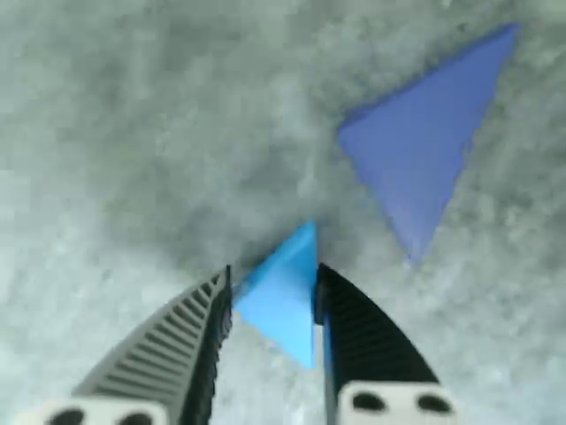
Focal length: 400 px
How far does the camera sit from point <350, 251>?
Point <350, 251> sits about 140 mm away.
How far does the camera sit from point <198, 46>?
Point <198, 46> sits about 108 mm away.
How far does the camera sit from point <80, 139>?
Point <80, 139> sits about 115 mm away.
How far does the camera sit from point <539, 143>?
Point <539, 143> sits about 126 mm away.
How far does the camera sit from point <435, 175>?
Point <435, 175> sits about 124 mm away.
How far does the camera sit from point <176, 336>?
Point <176, 336> sits about 91 mm away.
